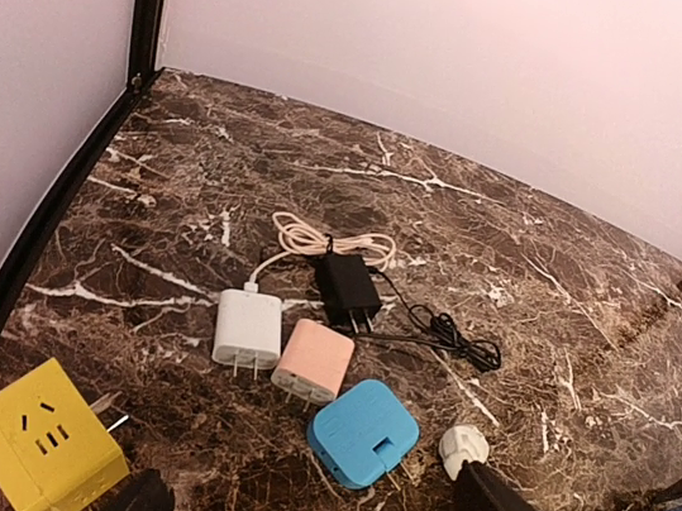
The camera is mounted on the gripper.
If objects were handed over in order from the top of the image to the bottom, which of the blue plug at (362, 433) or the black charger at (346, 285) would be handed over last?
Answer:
The blue plug
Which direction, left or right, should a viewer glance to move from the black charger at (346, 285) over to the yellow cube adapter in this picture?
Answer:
Left
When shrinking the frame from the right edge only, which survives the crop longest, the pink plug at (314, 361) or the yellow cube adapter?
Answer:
The yellow cube adapter
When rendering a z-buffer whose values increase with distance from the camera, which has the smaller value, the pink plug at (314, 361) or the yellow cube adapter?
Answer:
The yellow cube adapter
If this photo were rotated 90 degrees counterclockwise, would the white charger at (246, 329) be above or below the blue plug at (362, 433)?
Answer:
Below
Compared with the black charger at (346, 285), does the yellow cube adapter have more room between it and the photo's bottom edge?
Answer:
No
